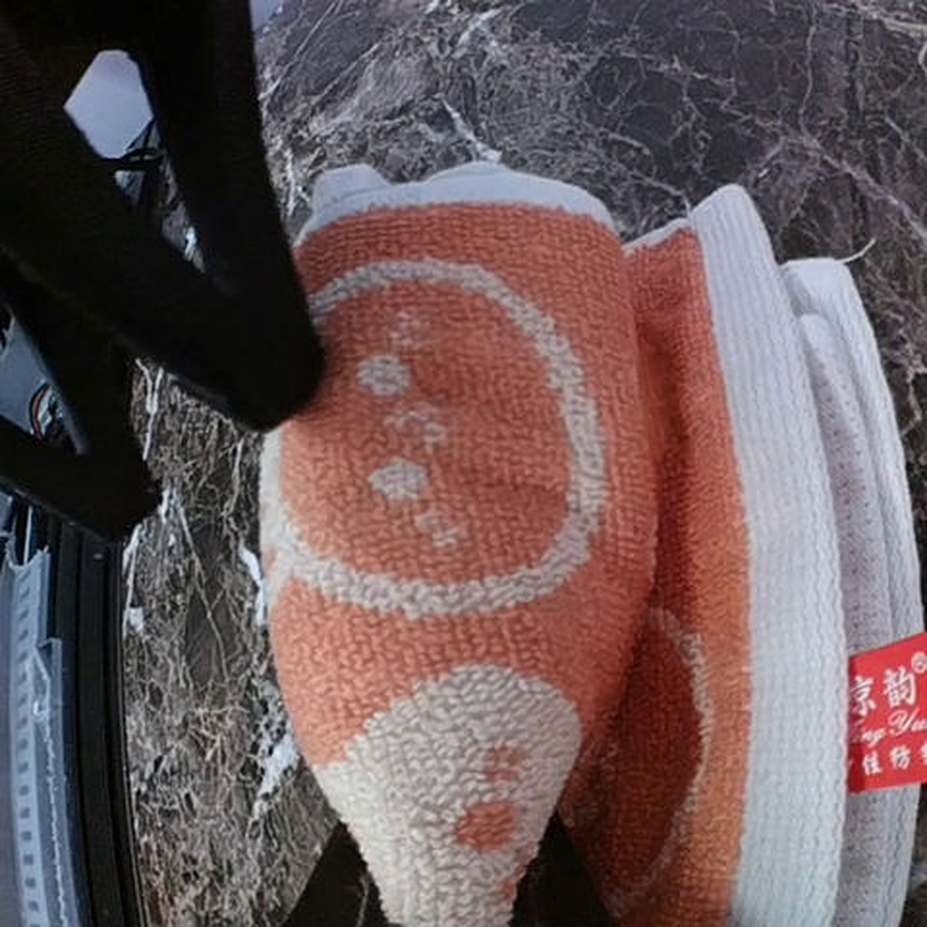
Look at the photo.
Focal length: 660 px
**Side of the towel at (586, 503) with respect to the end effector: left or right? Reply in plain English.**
It's right for the towel at (586, 503).

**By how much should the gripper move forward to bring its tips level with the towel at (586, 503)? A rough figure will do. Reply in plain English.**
Roughly 7 millimetres ahead of the tips.

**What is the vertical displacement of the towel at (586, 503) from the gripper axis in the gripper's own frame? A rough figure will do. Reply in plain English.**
Jog 49 millimetres up.

